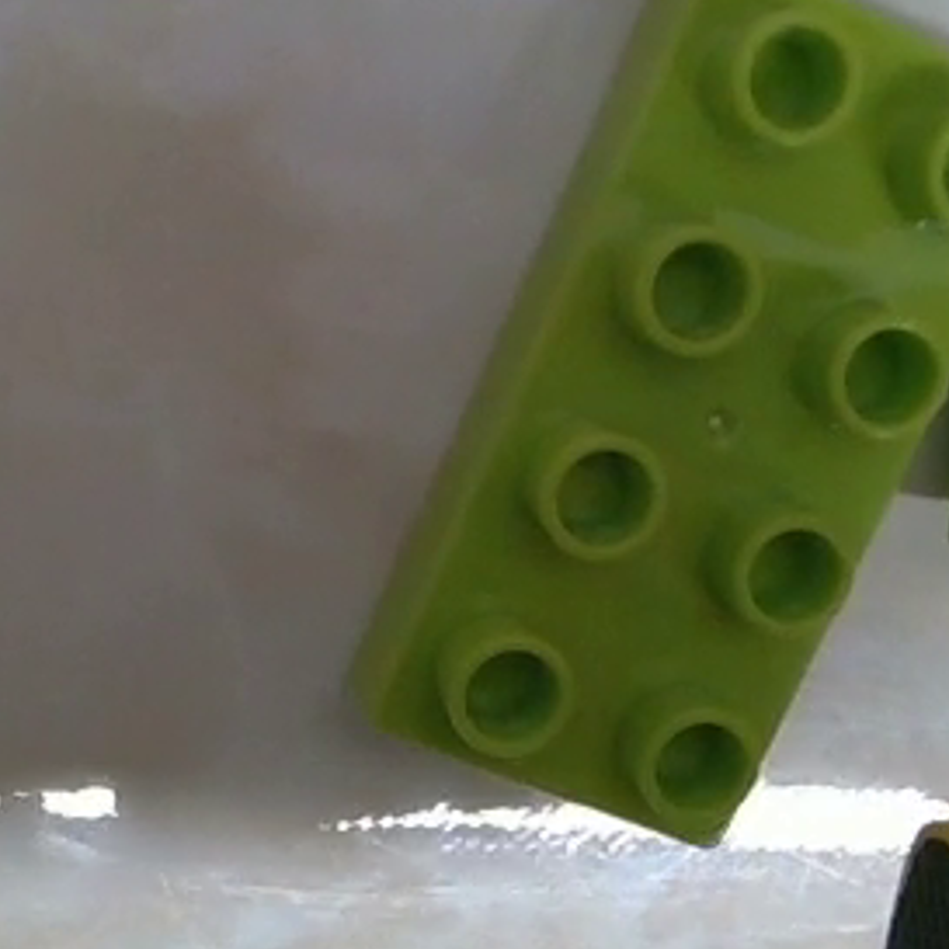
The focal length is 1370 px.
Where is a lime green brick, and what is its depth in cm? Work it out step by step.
Position in the image: (804, 189)
Endpoints: (537, 788), (880, 19)
Apparent size = sqrt((880 - 537)^2 + (788 - 19)^2) = 842 px
Real size: about 6.3 cm
Depth = focal length * real size / apparent size = 1370 * 6.3 / 842 = 10.3 cm
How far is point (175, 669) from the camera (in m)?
0.11
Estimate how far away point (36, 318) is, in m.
0.11
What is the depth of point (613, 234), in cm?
10.0
